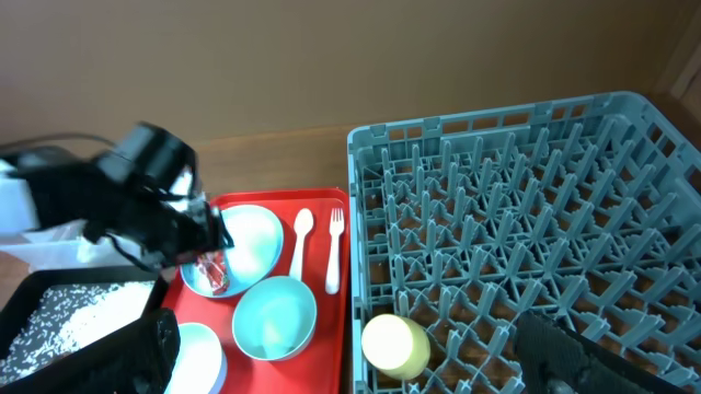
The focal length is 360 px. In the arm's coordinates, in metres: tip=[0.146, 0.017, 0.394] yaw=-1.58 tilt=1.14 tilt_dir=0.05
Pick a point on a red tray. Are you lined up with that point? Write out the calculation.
Red tray: pixel (308, 373)
Going straight down, the gripper lands: below the picture
Offset right in the picture ~ -0.113 m
Offset up in the picture ~ 0.093 m
Picture right, in the arm's axes = (cos(yaw), sin(yaw)) = (cos(-1.58), sin(-1.58)) = (-0.009, -1.000)
Picture up, in the arm's axes = (-sin(yaw), cos(yaw)) = (1.000, -0.009)
Move = offset right * picture right + offset up * picture up = -0.113 * (-0.009, -1.000) + 0.093 * (1.000, -0.009) = (0.094, 0.112) m
Target = tip + move = (0.146, 0.017) + (0.094, 0.112) = (0.240, 0.129) m
Distance to move = sqrt(0.094**2 + 0.112**2) = 0.146 m
Lined up (within 0.02 m)? 0.146 >= 0.02, so no
